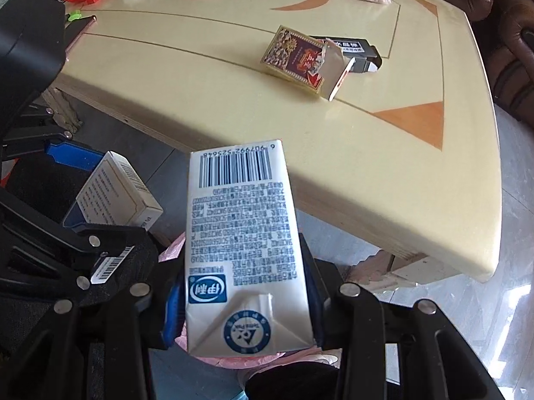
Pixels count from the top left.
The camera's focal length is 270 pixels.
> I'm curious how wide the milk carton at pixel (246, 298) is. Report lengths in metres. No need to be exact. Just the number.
0.04
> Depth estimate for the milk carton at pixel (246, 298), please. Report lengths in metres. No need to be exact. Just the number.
0.08
